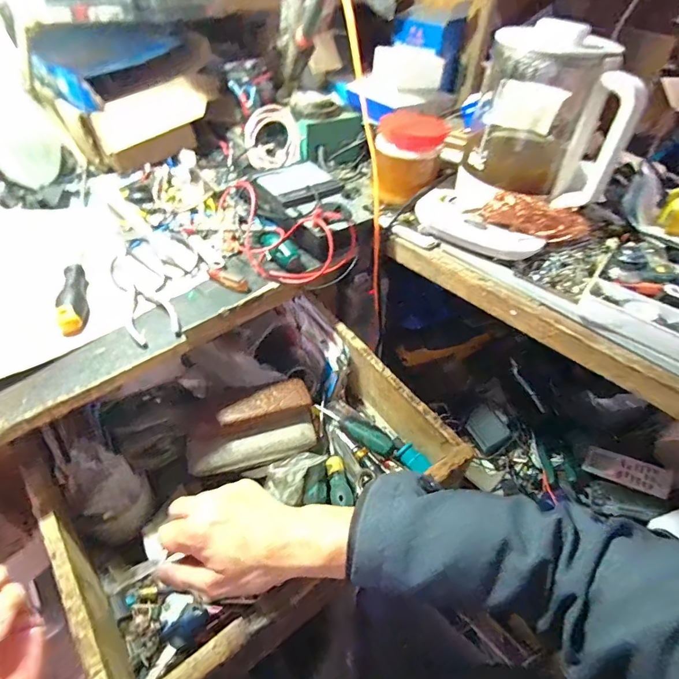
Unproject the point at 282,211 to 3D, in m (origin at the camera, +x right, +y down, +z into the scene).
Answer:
(-0.075, -0.167, 0.567)

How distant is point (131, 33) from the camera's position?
660mm

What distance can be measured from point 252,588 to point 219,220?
452 mm

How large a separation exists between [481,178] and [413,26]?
57.7cm

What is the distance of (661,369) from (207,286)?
0.49 meters

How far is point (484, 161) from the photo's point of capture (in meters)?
0.56

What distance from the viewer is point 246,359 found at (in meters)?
0.57

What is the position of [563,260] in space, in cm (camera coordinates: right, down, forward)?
(27.1, -9.6, 52.9)

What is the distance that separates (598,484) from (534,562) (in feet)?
1.48

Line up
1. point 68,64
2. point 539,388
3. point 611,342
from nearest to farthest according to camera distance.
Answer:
point 611,342
point 68,64
point 539,388

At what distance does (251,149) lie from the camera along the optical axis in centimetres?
68.8

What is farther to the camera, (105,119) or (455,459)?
(105,119)

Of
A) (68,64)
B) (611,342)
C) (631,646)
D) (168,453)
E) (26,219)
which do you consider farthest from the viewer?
(68,64)

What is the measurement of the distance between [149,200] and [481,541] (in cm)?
58.5

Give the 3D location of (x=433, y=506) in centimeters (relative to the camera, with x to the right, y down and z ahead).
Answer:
(8.4, 14.9, 38.8)

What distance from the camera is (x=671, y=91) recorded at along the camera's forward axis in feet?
4.76

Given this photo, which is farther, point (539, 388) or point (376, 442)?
point (539, 388)

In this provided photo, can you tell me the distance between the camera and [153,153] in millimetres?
671

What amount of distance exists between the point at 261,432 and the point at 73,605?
0.755 ft

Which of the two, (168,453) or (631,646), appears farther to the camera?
(168,453)

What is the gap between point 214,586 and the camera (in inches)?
14.03

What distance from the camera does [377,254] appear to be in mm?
599

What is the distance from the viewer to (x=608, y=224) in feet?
1.88
